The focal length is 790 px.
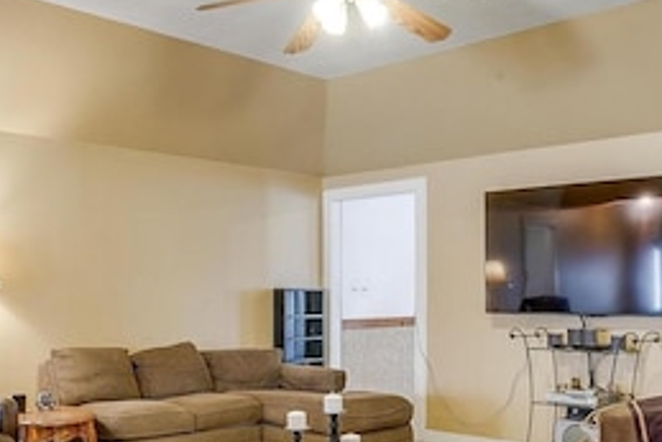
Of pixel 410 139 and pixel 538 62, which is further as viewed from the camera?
pixel 410 139

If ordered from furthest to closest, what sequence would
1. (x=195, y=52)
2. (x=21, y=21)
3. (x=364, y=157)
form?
(x=364, y=157) → (x=195, y=52) → (x=21, y=21)

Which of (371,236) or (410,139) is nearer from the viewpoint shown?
(410,139)

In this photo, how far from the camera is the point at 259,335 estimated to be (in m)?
6.68

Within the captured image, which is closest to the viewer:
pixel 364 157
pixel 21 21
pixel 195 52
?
pixel 21 21

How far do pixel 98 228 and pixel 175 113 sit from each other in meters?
1.01

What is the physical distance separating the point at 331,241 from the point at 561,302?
2.29 metres

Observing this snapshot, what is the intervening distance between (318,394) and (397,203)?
112 inches

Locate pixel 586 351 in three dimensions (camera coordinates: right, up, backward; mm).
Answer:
(1741, -907, -5395)

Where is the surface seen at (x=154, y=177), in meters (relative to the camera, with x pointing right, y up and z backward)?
(-1.36, 0.32, -6.08)

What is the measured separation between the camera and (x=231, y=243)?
6524mm

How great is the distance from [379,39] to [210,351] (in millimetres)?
2608

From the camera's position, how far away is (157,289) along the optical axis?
6.02 metres

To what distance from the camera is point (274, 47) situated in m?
5.61

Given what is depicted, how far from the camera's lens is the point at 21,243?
527cm

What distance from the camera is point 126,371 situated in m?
5.27

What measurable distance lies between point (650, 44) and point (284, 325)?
3.43 metres

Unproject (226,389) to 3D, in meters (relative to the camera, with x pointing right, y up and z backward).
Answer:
(-0.78, -1.25, -5.68)

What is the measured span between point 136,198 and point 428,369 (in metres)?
2.69

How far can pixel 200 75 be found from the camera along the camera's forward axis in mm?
5703

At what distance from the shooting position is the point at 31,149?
17.7 feet

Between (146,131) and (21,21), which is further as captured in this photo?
(146,131)

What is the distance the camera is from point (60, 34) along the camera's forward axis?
4904mm
